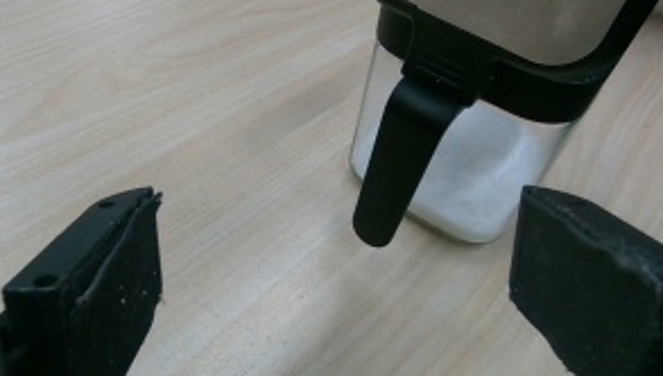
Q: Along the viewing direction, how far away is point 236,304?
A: 0.17 m
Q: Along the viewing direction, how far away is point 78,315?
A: 0.06 m
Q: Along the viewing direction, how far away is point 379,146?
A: 0.15 m
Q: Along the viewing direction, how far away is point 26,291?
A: 0.06 m
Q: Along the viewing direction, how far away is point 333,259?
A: 0.19 m
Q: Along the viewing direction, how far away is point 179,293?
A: 0.17 m
